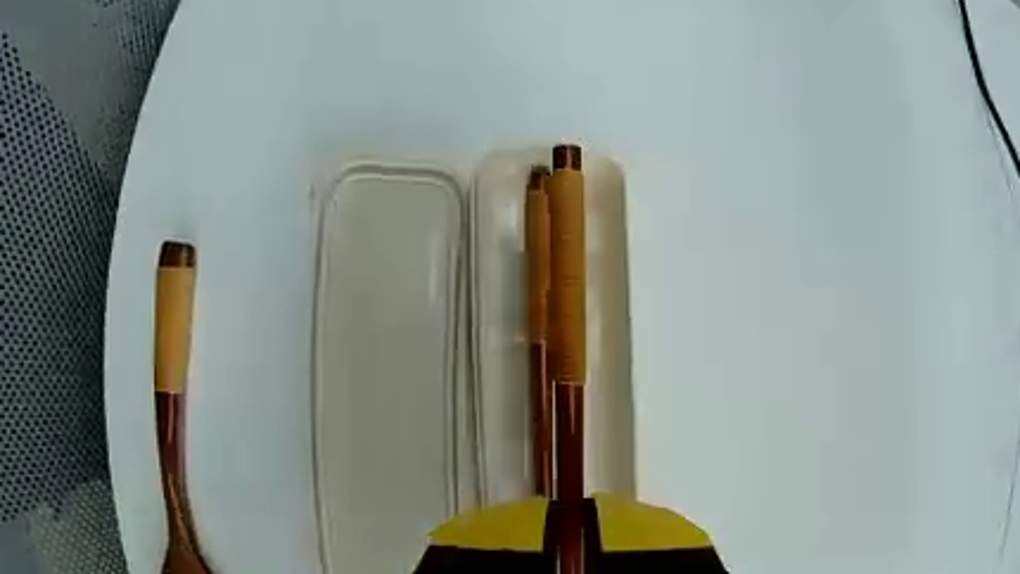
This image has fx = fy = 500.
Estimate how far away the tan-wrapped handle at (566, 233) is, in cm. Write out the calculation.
True span ≈ 6.1 cm
Opposite edges: (566, 145), (566, 383)
Span in pixels = 383 - 145 = 238 px
Distance from the camera = focal length * true span / span in pixels = 500 * 6.1 / 238 = 12.8 cm
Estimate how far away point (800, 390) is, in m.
0.208
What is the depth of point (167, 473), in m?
0.135
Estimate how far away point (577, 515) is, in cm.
11.3
